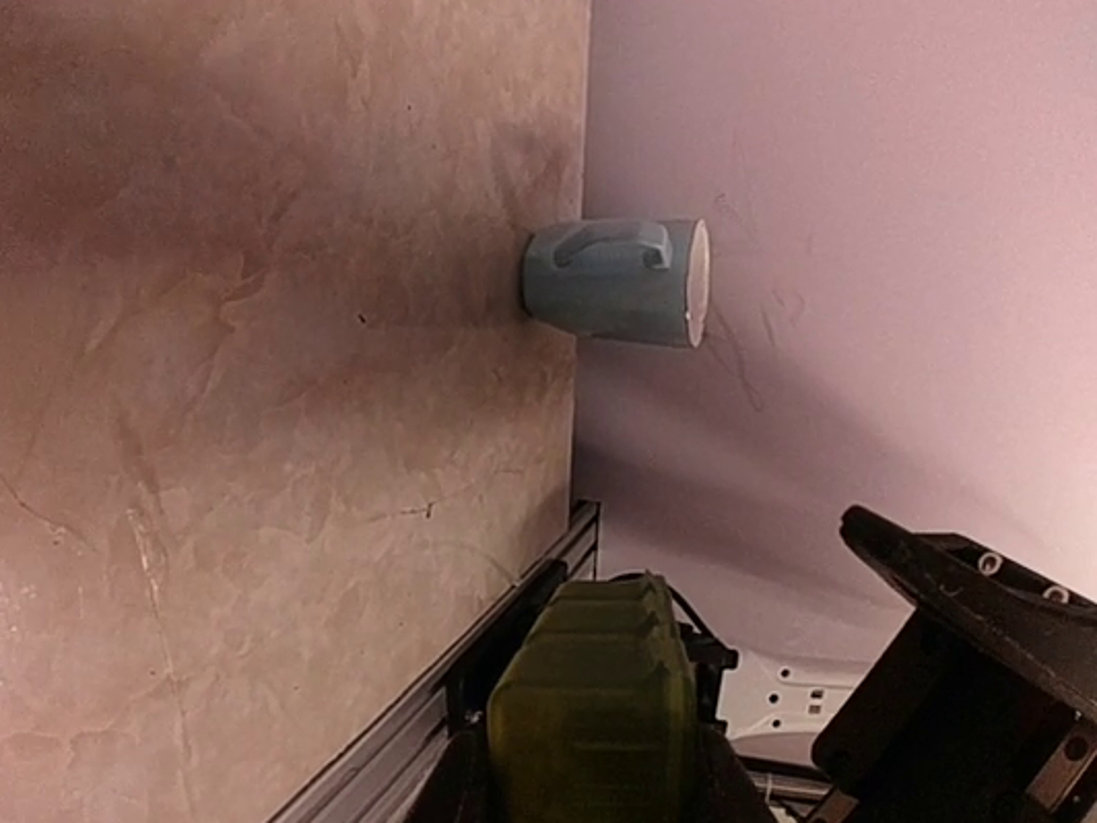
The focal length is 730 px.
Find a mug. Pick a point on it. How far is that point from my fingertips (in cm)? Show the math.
Where the fingertips would meet: at (584, 762), depth: about 9.4 cm
Mug: at (617, 277), depth: about 42.7 cm
Forward = object depth - fingertip depth = 42.7 - 9.4 = 33.3 cm
Right of the fingertips: about 2.4 cm
Down from the fingertips: about -12.4 cm
Distance = sqrt(forward^2 + right^2 + down^2) = sqrt(33.3^2 + 2.4^2 + (-12.4)^2) = 35.6 cm
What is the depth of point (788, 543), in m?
0.647
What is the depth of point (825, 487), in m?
0.629
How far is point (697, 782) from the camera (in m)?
0.076
